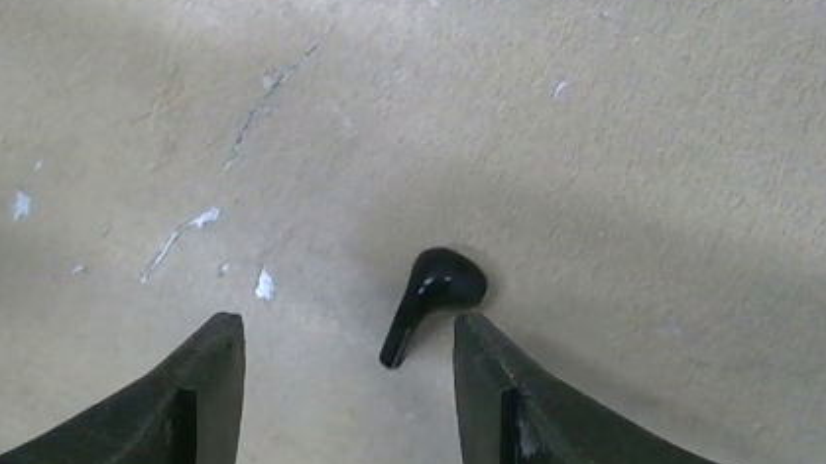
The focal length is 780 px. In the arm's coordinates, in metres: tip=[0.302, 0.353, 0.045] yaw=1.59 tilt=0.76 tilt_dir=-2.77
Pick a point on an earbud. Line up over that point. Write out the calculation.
Earbud: pixel (445, 282)
Spot straight below the gripper: (391, 294)
Gap right in the picture ≈ 0.014 m
Gap up in the picture ≈ 0.006 m
Picture right, in the arm's axes = (cos(yaw), sin(yaw)) = (cos(1.59), sin(1.59)) = (-0.019, 1.000)
Picture up, in the arm's axes = (-sin(yaw), cos(yaw)) = (-1.000, -0.019)
Move = gap right * picture right + gap up * picture up = 0.014 * (-0.019, 1.000) + 0.006 * (-1.000, -0.019) = (-0.006, 0.014) m
Target = tip + move = (0.302, 0.353) + (-0.006, 0.014) = (0.296, 0.367) m
Length of the move = sqrt((-0.006)^2 + 0.014^2) = 0.015 m
Lined up before moving (within 0.02 m)? 0.015 < 0.02, so yes
